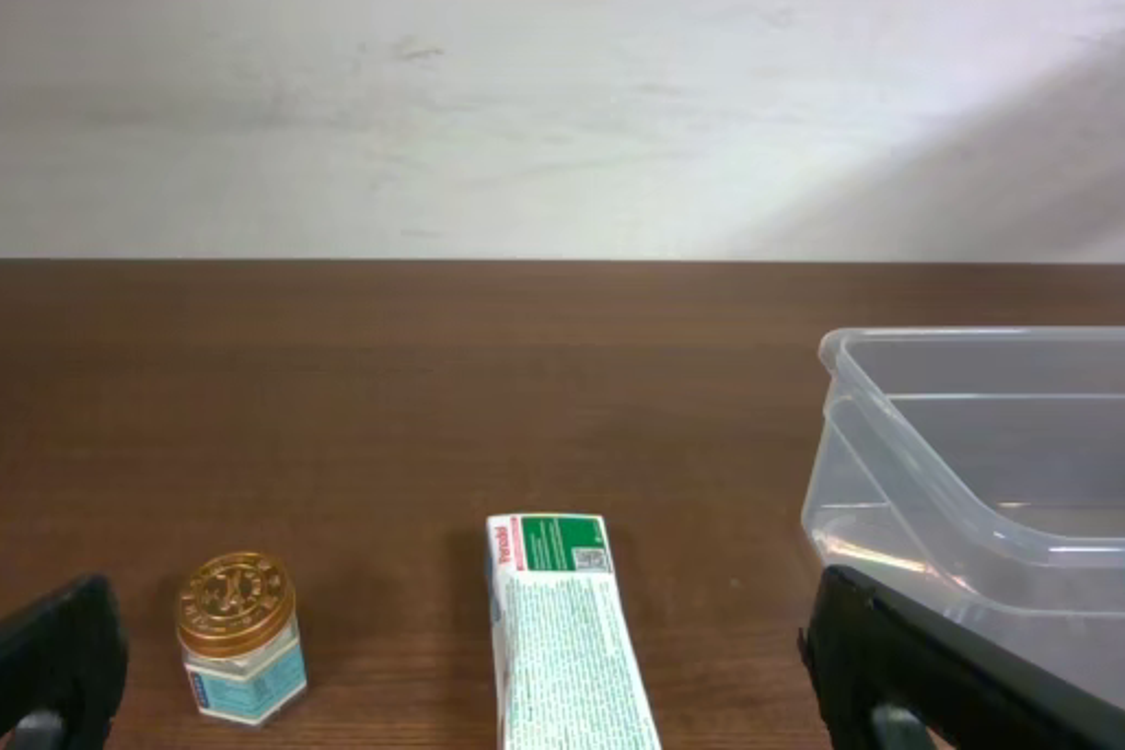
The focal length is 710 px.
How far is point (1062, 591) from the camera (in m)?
0.21
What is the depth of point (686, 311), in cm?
54.9
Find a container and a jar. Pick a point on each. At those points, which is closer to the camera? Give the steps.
Container: pixel (944, 409), depth: about 32.3 cm
Jar: pixel (239, 630), depth: about 23.7 cm
Compare the depths: 23.7 < 32.3
Closer: jar
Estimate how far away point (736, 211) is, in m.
0.61
